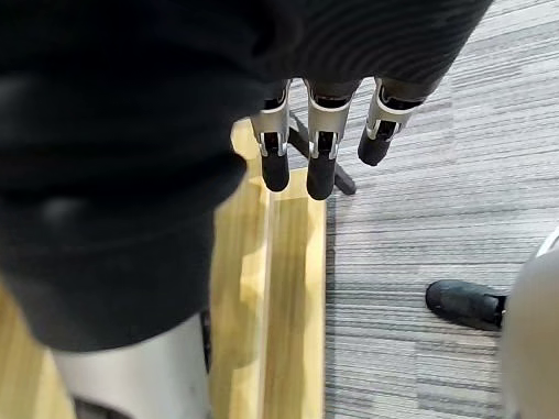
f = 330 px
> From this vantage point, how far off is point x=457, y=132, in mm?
549
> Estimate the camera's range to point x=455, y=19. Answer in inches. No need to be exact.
2
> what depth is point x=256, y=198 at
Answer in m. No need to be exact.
0.39
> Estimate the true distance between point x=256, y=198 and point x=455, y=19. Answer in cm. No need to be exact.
34
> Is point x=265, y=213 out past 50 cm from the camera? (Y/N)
N
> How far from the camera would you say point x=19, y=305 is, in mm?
51
